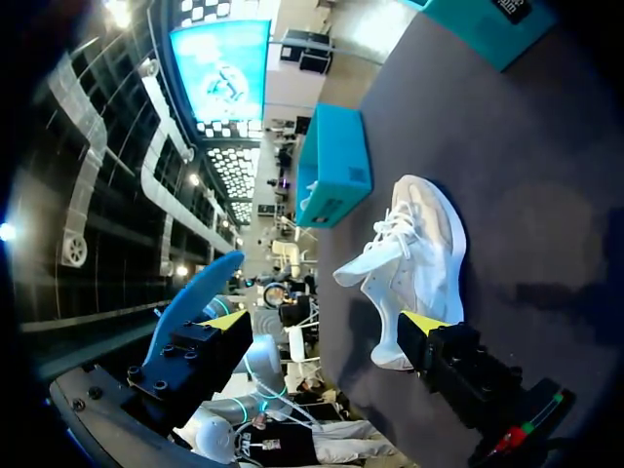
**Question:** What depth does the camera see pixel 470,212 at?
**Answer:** 0.225 m

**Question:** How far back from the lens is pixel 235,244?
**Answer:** 7.136 m

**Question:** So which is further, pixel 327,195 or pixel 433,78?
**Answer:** pixel 327,195

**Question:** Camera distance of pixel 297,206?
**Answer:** 0.824 m

